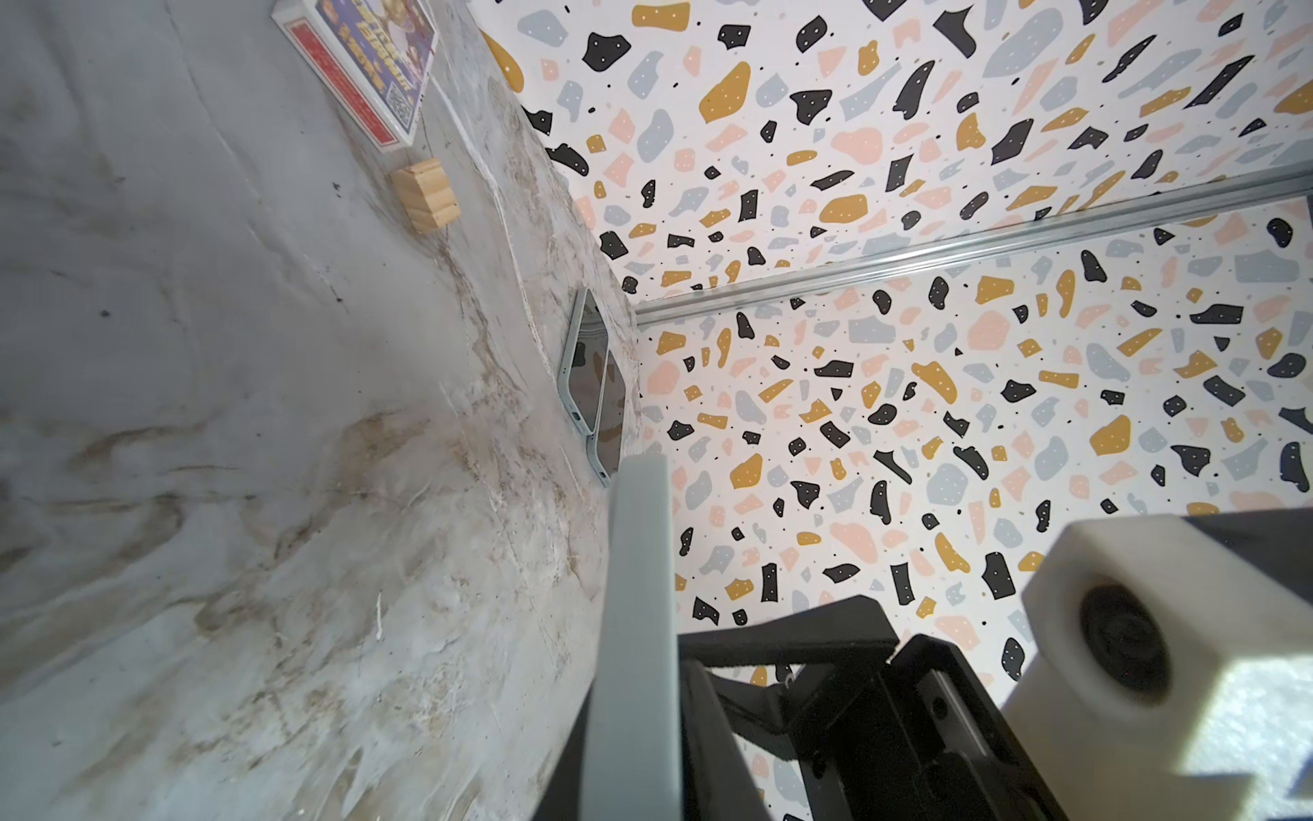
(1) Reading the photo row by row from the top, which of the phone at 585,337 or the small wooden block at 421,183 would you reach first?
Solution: The small wooden block
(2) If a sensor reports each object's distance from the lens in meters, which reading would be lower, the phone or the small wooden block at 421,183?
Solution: The small wooden block
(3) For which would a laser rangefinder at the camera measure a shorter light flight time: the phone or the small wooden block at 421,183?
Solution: The small wooden block
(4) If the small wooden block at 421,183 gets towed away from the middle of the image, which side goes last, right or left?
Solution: Right
